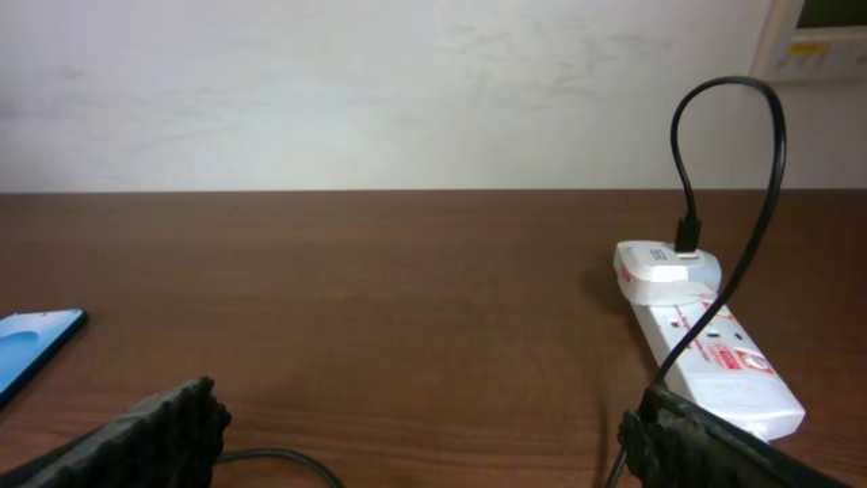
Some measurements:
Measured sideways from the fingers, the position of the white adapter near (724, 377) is 19 cm to the right.
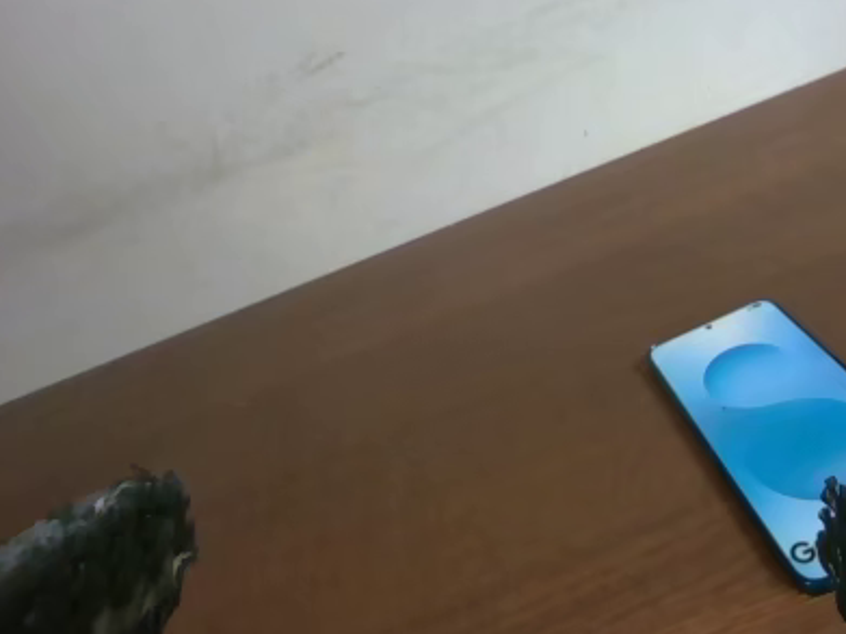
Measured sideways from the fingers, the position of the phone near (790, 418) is 12 cm to the right.
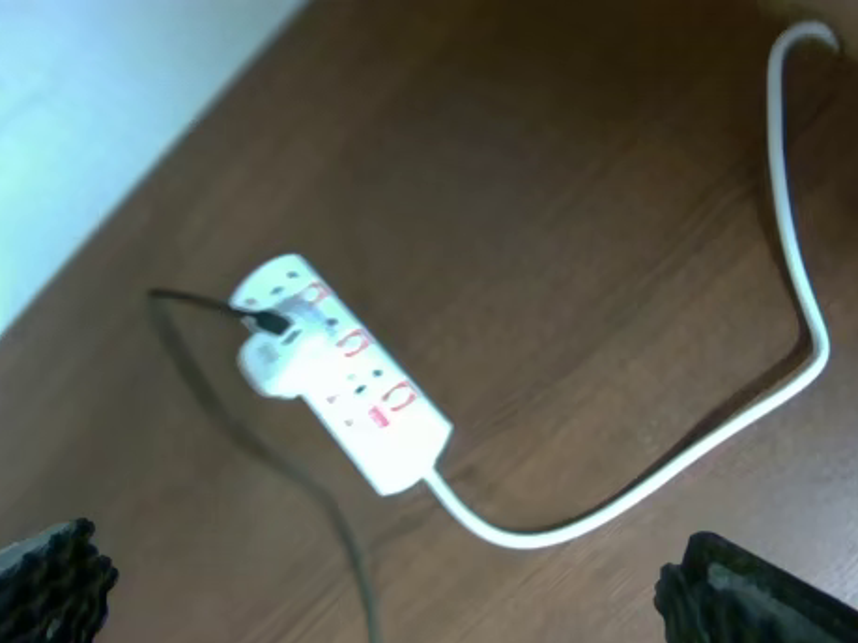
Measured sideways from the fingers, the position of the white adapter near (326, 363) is 5 cm to the left.
